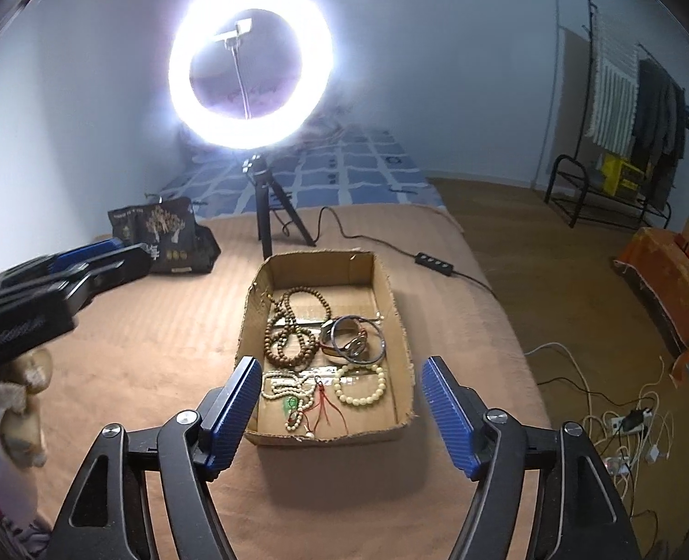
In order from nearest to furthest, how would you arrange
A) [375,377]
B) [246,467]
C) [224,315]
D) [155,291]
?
[246,467] → [375,377] → [224,315] → [155,291]

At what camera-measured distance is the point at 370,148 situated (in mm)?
1108

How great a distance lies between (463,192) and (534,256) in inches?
25.30

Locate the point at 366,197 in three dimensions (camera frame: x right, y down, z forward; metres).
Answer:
(0.056, -0.213, 0.708)

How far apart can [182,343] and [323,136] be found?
100.8cm

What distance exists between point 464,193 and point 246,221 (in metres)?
1.351

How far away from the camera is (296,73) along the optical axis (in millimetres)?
292

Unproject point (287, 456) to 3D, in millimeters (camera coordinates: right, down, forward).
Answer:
(-59, 182, 247)

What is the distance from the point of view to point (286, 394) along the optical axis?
29.5cm

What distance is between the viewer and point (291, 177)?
0.851 meters

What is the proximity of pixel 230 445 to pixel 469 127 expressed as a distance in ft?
6.146

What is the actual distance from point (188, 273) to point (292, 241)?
216mm

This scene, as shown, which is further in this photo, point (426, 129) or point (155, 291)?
point (426, 129)

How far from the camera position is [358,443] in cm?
24.9

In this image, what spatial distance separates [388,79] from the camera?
4.175 ft

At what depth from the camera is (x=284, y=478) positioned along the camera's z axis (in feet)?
0.751

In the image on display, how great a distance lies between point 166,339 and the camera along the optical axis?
359mm

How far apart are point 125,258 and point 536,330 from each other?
989 mm

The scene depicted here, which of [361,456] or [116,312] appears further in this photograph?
[116,312]

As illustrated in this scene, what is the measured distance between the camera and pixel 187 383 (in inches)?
12.10

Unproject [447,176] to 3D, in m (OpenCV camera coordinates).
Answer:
(0.674, -0.676, 1.669)

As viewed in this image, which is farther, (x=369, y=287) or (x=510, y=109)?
(x=510, y=109)

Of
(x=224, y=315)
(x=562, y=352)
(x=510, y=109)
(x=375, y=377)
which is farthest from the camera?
(x=510, y=109)
